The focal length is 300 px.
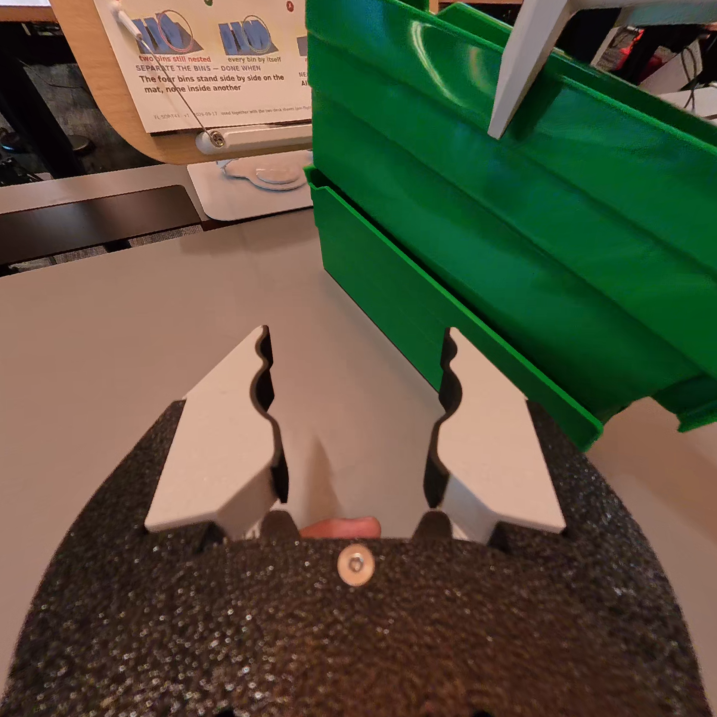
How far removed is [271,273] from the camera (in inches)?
12.89

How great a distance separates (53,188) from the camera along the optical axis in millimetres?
378

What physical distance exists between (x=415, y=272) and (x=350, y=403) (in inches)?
4.56

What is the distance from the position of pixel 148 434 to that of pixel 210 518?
33 mm

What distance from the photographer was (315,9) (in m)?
0.171

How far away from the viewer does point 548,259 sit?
0.139 metres

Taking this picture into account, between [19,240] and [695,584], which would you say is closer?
[695,584]

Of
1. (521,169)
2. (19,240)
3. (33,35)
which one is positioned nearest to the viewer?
(521,169)

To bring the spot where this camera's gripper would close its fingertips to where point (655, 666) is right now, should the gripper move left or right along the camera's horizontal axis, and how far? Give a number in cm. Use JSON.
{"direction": "right", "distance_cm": 4.2}

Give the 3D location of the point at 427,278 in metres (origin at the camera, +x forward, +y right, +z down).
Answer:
(0.194, 0.045, -0.051)

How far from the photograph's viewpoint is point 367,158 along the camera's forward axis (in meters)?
0.196

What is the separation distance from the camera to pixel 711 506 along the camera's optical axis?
0.742 ft

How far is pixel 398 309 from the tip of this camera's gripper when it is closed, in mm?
100

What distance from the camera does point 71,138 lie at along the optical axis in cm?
179.1

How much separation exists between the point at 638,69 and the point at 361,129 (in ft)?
14.703

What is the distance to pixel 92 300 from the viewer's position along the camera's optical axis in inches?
11.23

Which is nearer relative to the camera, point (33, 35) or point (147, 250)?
point (147, 250)

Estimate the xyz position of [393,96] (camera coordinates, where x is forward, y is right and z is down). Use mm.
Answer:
(161, 18, -140)

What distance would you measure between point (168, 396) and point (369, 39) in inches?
10.36

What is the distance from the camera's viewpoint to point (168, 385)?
0.800 feet

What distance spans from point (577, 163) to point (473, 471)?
123 millimetres

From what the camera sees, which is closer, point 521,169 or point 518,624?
point 518,624

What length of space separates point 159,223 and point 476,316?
1.241 feet

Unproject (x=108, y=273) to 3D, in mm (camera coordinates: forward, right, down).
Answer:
(306, -254, -86)

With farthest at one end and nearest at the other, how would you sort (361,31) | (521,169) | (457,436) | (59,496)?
1. (59,496)
2. (361,31)
3. (521,169)
4. (457,436)

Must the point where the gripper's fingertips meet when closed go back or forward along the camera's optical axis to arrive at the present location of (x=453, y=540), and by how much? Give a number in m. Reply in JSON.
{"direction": "back", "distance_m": 0.098}

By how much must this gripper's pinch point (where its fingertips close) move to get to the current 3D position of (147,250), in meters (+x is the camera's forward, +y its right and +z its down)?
(0.177, -0.232, -0.105)
